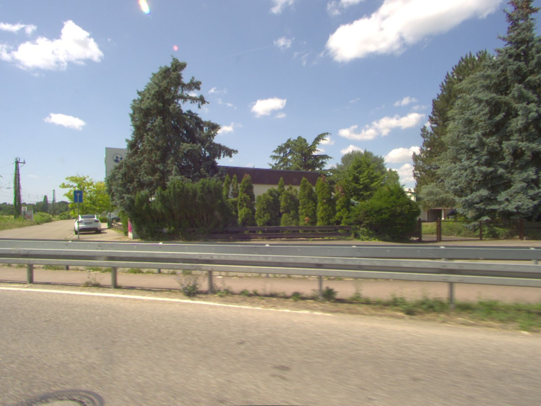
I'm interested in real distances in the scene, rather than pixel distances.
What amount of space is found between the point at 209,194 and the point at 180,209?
5.34ft

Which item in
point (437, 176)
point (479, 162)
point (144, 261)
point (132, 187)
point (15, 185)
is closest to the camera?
point (144, 261)

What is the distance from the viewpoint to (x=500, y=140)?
64.6ft

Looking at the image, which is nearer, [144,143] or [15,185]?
[144,143]

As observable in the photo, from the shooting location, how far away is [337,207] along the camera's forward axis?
53.7 feet

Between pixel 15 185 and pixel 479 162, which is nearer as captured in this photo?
pixel 479 162

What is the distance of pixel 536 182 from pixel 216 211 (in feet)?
59.7

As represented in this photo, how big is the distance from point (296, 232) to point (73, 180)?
33043 mm

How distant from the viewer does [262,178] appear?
78.7 feet

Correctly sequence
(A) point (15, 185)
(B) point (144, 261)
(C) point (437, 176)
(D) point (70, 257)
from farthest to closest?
(A) point (15, 185), (C) point (437, 176), (D) point (70, 257), (B) point (144, 261)

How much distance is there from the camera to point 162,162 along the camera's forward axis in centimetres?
1834

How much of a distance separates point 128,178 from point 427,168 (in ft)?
106

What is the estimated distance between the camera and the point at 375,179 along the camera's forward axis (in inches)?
1759

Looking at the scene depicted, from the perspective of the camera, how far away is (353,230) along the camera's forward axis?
15560 millimetres

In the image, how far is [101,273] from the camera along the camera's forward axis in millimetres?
7848

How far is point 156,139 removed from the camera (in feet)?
62.2

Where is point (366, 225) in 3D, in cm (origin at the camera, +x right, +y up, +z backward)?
(450, -104, -1564)

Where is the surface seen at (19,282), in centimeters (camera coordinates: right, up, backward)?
(-526, -159, -687)

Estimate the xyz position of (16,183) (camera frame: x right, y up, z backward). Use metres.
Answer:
(-45.52, 3.40, -58.97)

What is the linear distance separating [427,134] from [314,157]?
13.0 meters

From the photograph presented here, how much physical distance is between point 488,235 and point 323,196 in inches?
418

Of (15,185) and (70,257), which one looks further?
(15,185)

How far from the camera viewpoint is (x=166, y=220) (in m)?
16.6
